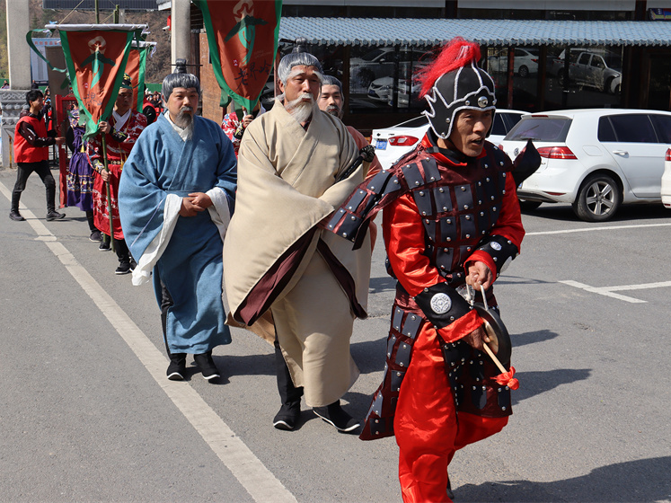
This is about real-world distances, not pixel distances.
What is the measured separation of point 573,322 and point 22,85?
57.0 feet

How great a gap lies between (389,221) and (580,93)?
19953mm

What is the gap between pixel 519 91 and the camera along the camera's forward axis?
2139 cm

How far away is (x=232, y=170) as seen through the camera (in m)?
5.32

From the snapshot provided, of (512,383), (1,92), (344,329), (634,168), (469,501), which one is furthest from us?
(1,92)

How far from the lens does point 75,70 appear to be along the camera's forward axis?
842 centimetres

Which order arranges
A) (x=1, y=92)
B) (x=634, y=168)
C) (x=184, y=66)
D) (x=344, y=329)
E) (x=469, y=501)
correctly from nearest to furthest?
(x=469, y=501)
(x=344, y=329)
(x=184, y=66)
(x=634, y=168)
(x=1, y=92)

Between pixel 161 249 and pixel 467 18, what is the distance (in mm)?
17681

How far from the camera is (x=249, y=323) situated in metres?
4.25

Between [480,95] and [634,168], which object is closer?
[480,95]

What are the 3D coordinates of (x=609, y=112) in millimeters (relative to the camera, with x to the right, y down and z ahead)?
(4083, -2069, 11721)

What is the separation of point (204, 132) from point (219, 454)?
2207 millimetres

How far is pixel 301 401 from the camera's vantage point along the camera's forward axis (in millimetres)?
4819

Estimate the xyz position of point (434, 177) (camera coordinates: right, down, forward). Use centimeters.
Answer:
(39, -29, 309)

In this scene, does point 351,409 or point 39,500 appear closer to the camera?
point 39,500

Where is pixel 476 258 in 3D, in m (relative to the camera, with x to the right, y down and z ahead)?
(0.56, 0.03, 3.12)

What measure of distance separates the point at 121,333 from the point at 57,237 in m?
4.75

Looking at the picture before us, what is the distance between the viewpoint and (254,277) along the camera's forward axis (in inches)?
164

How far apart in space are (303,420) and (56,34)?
220 ft

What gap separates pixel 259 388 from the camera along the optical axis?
502 centimetres

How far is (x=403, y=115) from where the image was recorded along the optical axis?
67.6 feet

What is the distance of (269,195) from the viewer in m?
4.04

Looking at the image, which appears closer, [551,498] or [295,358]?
[551,498]
